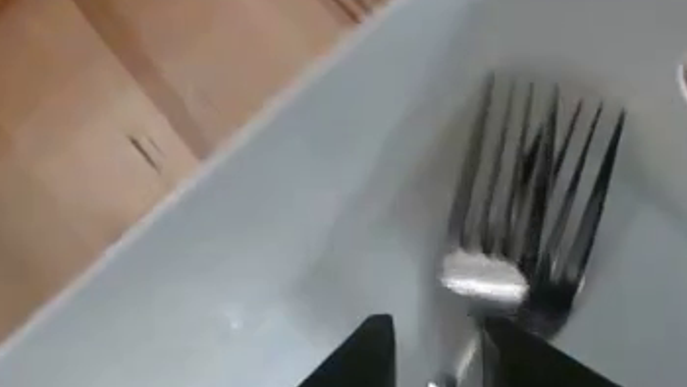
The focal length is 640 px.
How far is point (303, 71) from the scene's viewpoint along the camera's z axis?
201 mm

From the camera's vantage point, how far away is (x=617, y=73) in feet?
0.434

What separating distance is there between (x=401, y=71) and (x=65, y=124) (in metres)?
0.133

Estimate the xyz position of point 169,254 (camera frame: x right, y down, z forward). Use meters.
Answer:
(-0.031, 0.011, 0.117)

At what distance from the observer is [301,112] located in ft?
0.374

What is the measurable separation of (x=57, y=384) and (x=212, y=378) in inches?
2.41

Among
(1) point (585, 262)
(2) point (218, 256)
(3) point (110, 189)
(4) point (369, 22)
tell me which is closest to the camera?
(4) point (369, 22)

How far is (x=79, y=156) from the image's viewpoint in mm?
209

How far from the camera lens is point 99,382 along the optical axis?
0.141m

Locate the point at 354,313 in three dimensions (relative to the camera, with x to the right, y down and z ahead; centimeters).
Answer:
(0.3, 3.3, 17.5)

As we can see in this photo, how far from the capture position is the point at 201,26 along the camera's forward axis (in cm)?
21.2

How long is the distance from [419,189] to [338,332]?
0.045 metres

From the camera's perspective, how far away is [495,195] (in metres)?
0.161

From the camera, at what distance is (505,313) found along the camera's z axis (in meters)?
0.160

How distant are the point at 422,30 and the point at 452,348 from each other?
0.288ft

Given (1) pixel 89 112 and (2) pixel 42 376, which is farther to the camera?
(1) pixel 89 112

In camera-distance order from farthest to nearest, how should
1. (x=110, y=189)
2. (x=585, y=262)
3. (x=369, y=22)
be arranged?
(x=110, y=189), (x=585, y=262), (x=369, y=22)

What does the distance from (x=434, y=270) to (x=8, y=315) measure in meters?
0.132

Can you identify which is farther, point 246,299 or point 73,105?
point 73,105

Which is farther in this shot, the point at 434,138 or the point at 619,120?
the point at 434,138

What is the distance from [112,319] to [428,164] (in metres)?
0.085

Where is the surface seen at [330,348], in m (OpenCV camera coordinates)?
(-0.003, 0.043, 0.175)

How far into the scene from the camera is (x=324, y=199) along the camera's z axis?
145 millimetres
